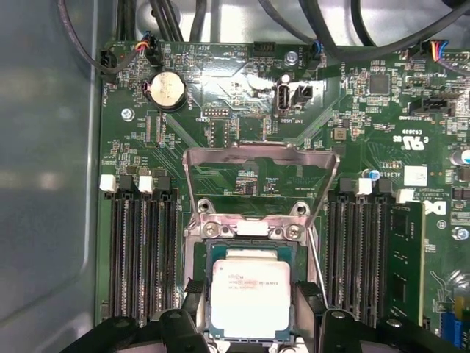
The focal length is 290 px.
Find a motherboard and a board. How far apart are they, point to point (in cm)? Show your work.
Motherboard: at (385, 206), depth ~ 16.3 cm
Board: at (360, 114), depth ~ 17.0 cm
Difference across the image ~ 5.5 cm
Depth difference = 17.0 - 16.3 = 0.7 cm
Total distance = sqrt(difference across the image**2 + depth difference**2) = sqrt(5.5**2 + 0.7**2) = 5.5 cm
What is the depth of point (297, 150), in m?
0.170
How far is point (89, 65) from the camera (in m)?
0.163
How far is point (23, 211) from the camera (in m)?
0.116
